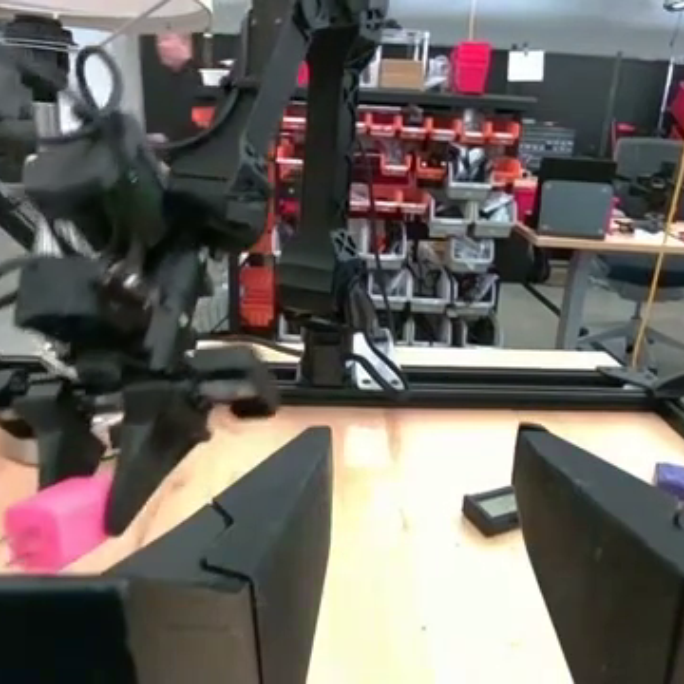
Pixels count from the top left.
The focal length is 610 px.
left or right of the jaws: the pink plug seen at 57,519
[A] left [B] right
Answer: A
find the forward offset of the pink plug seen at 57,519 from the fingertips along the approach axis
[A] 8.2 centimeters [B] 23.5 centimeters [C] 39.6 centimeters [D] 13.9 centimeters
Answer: D
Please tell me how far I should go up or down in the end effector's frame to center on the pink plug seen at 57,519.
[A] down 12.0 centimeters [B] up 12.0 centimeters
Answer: A
